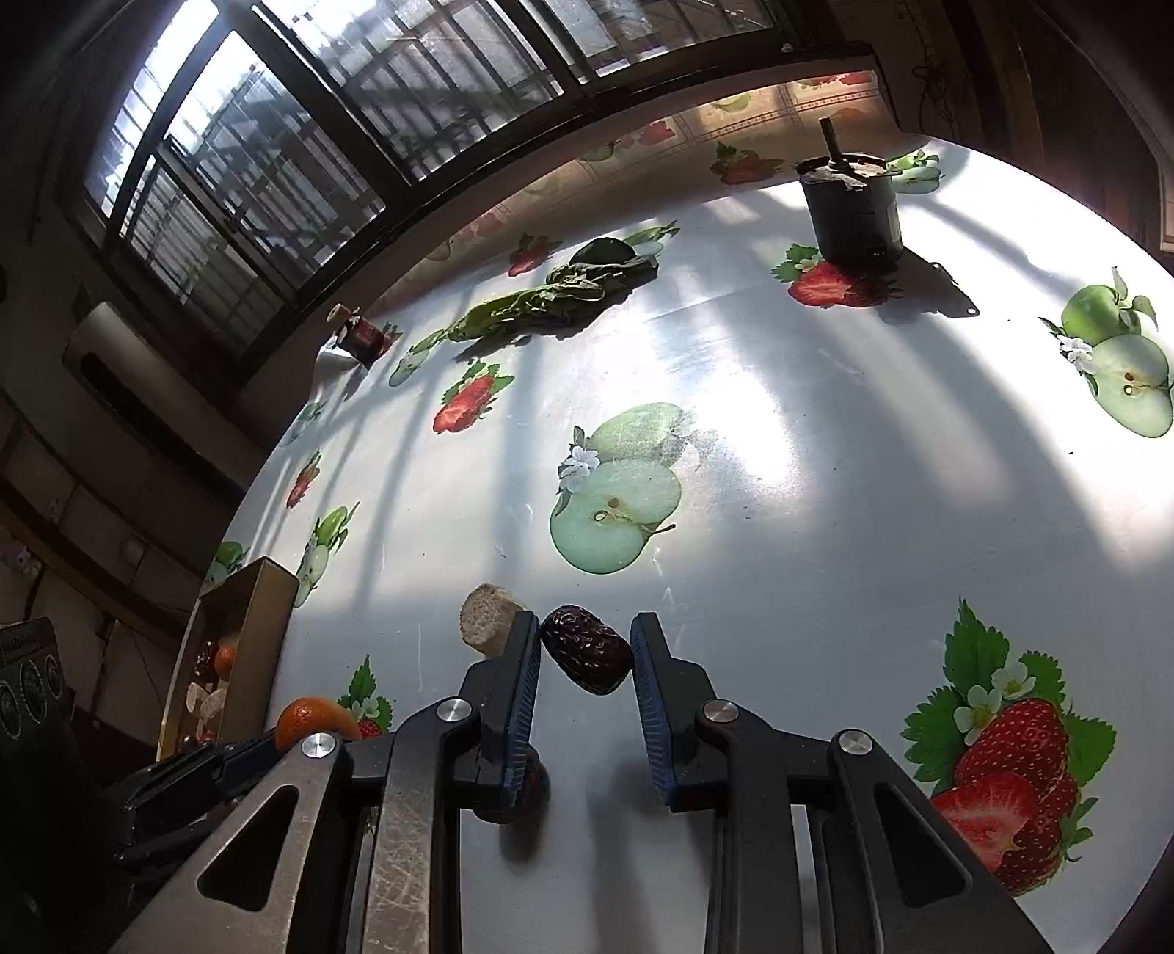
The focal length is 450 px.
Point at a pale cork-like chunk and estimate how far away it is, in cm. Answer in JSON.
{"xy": [489, 618], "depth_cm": 15.8}
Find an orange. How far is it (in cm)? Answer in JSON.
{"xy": [314, 721], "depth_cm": 13.4}
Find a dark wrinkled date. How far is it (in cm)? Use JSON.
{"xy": [588, 659], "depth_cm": 10.7}
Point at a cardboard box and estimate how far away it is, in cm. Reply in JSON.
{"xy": [254, 639], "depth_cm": 24.6}
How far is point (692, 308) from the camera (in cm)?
24.1
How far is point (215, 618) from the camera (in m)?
0.355
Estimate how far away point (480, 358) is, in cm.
34.8
